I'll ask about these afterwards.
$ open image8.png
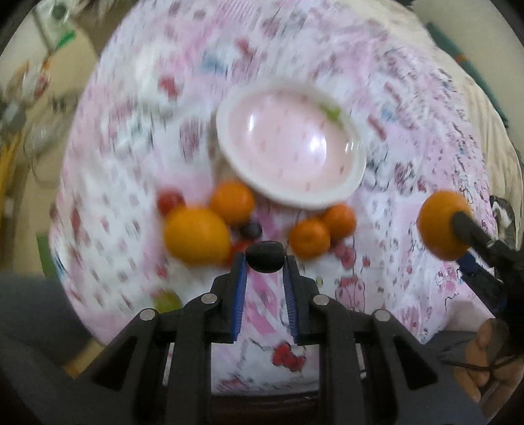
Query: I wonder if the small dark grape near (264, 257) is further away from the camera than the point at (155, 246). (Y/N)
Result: N
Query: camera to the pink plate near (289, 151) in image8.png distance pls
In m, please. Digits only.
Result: 0.257
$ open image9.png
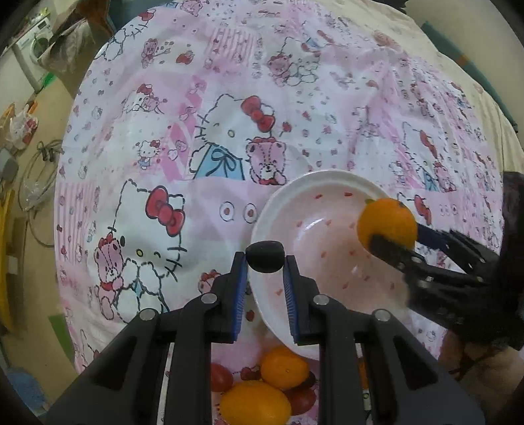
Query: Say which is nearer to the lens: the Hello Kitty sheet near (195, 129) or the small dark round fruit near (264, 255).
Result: small dark round fruit
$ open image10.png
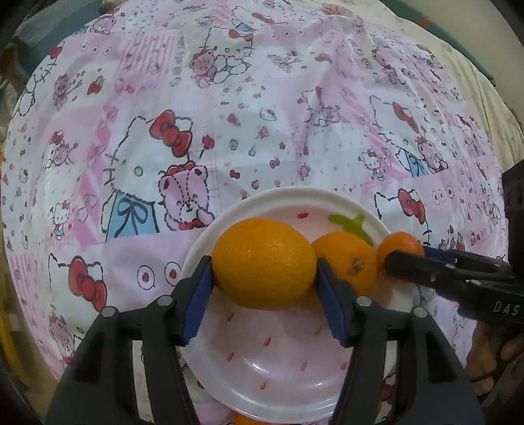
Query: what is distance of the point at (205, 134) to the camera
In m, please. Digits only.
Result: 0.174
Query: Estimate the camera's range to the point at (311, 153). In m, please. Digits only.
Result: 0.194
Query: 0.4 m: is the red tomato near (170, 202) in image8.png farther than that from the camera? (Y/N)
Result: N
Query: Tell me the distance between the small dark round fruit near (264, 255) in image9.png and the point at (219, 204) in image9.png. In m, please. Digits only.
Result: 0.088
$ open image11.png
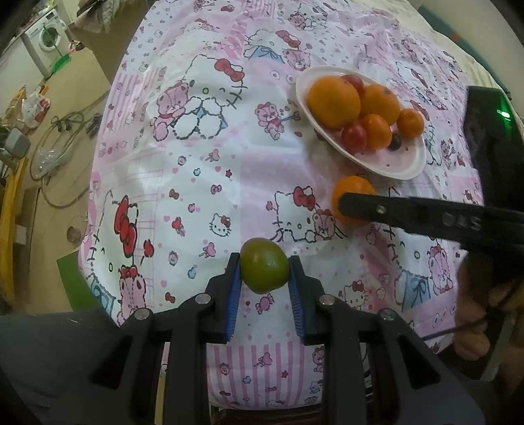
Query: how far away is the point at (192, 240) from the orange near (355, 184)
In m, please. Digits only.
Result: 0.139
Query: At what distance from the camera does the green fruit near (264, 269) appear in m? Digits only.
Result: 0.104
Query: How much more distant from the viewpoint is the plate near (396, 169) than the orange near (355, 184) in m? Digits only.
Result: 0.043
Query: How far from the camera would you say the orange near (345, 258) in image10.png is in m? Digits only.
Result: 0.122
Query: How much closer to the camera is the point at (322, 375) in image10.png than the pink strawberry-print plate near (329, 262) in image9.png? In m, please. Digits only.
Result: 0.074
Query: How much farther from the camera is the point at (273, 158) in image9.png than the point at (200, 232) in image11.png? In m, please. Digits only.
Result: 0.061
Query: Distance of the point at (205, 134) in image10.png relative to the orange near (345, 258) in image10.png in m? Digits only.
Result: 0.156
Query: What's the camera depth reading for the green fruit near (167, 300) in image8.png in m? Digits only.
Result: 0.167
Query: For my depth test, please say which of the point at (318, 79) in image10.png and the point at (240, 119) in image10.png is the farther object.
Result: point at (318, 79) in image10.png
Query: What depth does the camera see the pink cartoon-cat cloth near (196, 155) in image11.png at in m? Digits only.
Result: 0.171
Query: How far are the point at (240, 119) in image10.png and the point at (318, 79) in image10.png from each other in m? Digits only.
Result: 0.123
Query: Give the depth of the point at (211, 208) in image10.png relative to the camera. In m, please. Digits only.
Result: 0.158
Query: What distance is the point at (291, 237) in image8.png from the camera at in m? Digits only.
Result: 0.217
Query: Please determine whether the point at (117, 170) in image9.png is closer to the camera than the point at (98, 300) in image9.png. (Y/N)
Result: N
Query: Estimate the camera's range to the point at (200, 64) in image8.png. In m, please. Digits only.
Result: 0.244
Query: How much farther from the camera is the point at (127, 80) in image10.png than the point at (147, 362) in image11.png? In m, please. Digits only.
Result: 0.133
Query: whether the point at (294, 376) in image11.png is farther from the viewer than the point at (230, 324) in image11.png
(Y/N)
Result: Y
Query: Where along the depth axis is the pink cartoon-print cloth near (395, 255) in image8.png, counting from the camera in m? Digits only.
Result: 0.241
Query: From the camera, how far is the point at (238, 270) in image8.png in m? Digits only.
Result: 0.099
